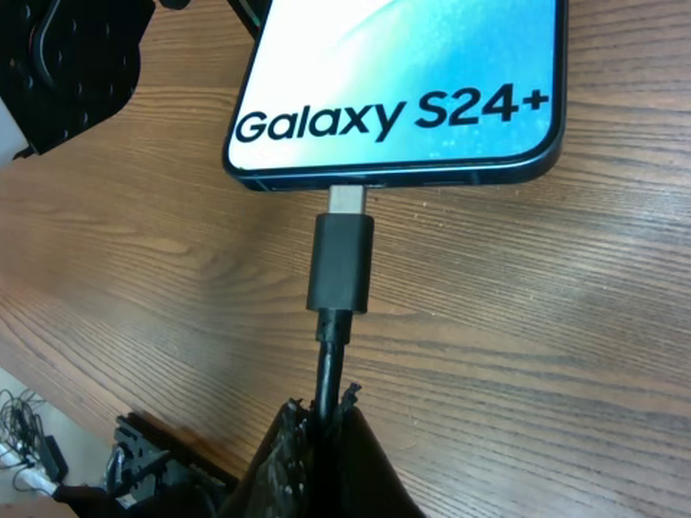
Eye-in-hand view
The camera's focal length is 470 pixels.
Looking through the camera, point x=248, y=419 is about 0.437 m away.
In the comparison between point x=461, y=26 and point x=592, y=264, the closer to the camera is point x=461, y=26.
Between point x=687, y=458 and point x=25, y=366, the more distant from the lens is point x=25, y=366.
